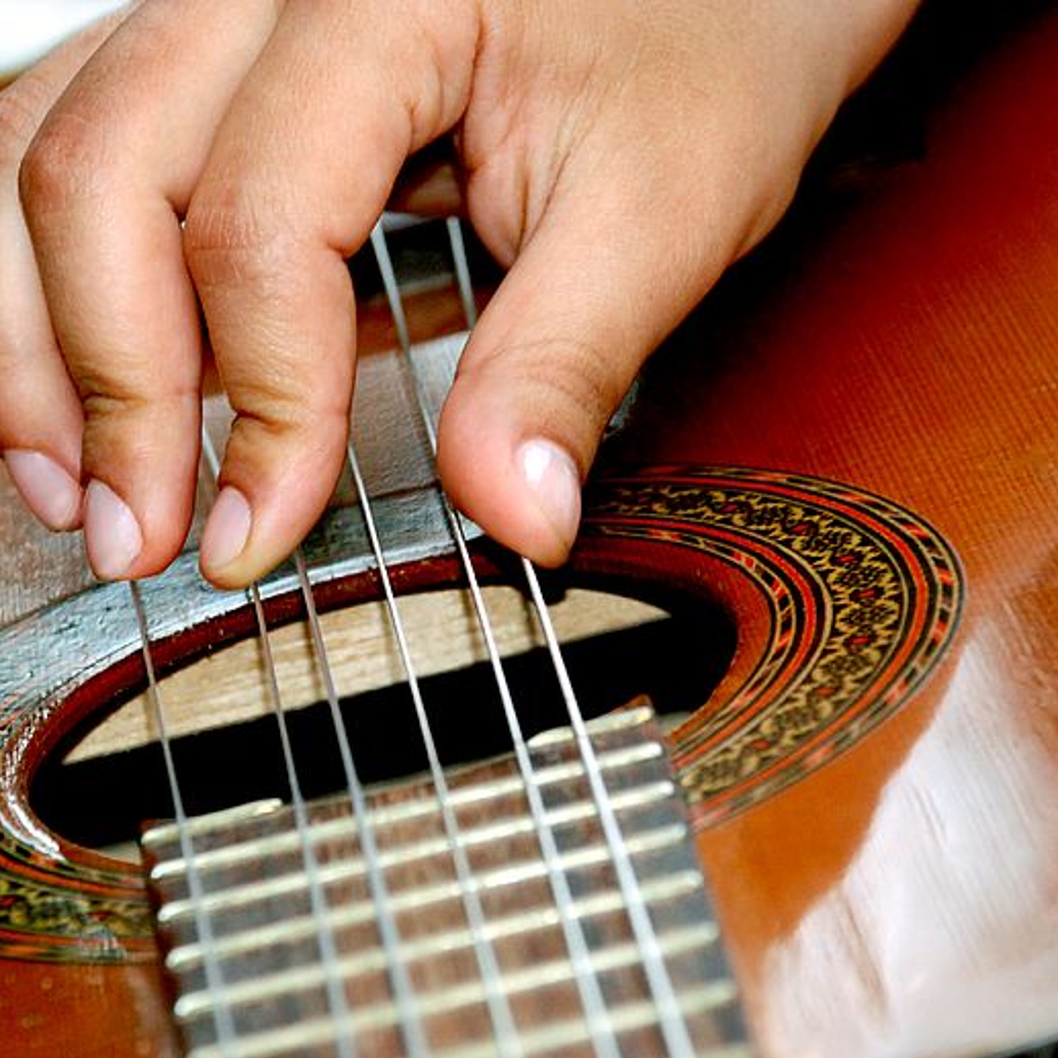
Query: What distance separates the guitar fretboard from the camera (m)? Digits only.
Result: 0.248
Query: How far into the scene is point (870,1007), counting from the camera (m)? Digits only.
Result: 0.244
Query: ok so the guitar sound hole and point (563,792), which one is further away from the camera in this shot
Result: guitar sound hole
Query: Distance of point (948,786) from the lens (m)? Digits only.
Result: 0.265
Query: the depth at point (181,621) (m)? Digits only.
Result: 0.332
